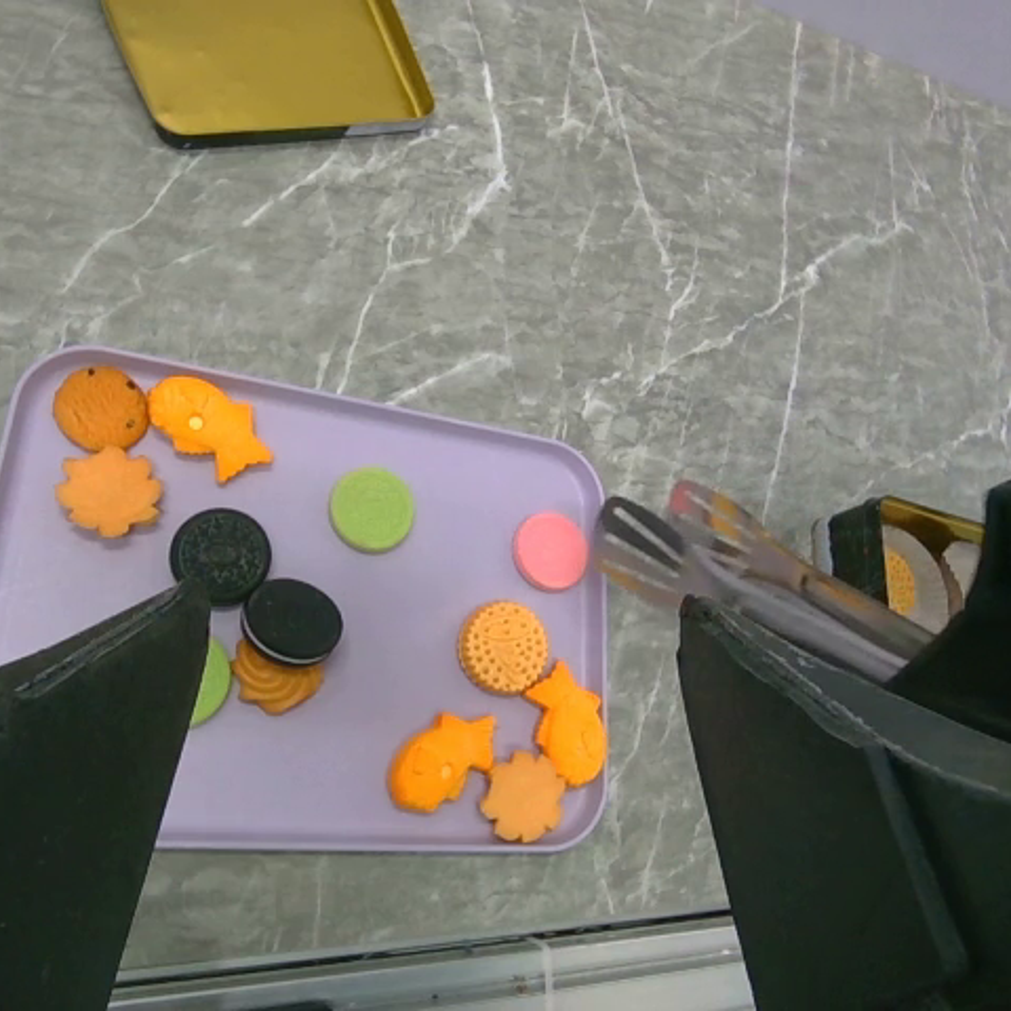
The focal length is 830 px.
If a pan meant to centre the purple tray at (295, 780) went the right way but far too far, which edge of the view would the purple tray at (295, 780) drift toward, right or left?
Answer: right
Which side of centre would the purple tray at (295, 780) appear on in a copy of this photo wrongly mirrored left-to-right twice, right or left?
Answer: left
